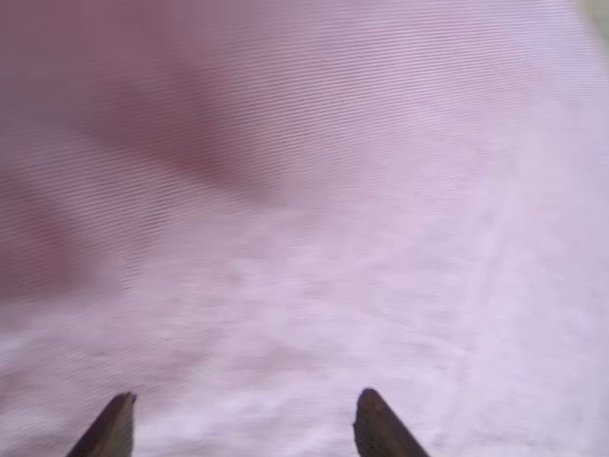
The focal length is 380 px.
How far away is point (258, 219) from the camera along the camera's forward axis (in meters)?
0.142

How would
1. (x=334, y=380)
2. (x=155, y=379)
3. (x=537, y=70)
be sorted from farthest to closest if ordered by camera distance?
1. (x=537, y=70)
2. (x=334, y=380)
3. (x=155, y=379)

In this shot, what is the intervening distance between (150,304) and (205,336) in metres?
0.024

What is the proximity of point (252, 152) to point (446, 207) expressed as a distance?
0.330ft

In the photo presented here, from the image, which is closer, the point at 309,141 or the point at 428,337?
the point at 309,141

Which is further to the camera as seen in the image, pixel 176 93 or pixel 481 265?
pixel 481 265

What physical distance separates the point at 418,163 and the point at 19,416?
172 millimetres

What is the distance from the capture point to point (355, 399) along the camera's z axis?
0.630ft

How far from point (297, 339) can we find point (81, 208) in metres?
0.096

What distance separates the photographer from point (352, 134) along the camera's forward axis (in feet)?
0.497

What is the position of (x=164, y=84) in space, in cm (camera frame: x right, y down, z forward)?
(-4.4, -4.2, 11.1)

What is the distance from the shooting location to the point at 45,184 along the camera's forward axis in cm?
10.2

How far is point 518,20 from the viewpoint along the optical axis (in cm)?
18.6

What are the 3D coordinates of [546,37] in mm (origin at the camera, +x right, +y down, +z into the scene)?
(115, -88, 200)

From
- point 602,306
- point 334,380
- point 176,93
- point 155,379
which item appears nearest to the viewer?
point 176,93

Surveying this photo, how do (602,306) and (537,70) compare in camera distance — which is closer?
(537,70)

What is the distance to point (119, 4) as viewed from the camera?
0.322ft

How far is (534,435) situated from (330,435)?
19.0 cm

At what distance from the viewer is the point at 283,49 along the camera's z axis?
128 millimetres

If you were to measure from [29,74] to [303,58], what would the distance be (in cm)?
8.7

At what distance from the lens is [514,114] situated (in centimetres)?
20.0

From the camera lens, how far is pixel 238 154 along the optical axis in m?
0.131

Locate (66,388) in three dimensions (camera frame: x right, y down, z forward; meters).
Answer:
(-0.080, 0.050, 0.122)
